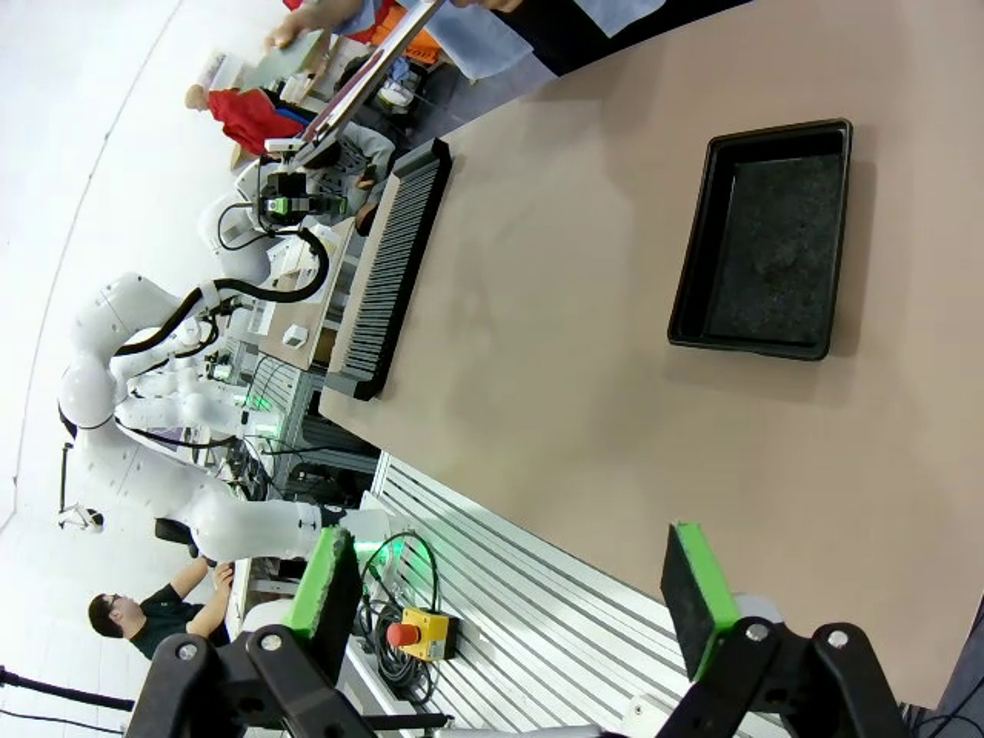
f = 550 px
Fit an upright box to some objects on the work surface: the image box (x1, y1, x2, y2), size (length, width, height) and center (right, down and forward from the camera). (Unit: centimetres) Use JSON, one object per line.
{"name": "black baking tray", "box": [667, 118, 852, 360], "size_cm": [18.7, 13.0, 3.0], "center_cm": [21.4, -10.0, 37.9]}

